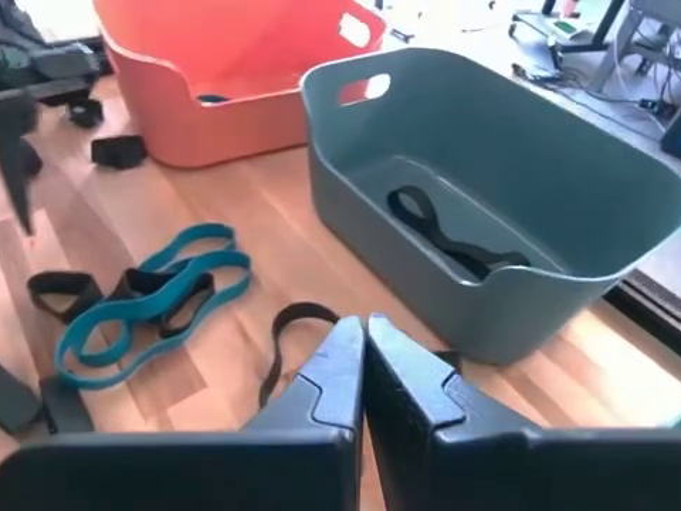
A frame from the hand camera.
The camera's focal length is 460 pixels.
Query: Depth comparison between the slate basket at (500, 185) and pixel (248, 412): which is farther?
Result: The slate basket at (500, 185).
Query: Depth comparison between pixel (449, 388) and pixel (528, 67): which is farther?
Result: Pixel (528, 67).
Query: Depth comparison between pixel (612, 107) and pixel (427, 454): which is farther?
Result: Pixel (612, 107).
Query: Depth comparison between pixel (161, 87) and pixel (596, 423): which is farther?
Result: Pixel (161, 87).
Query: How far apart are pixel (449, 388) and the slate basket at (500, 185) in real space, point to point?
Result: 41.0 centimeters.
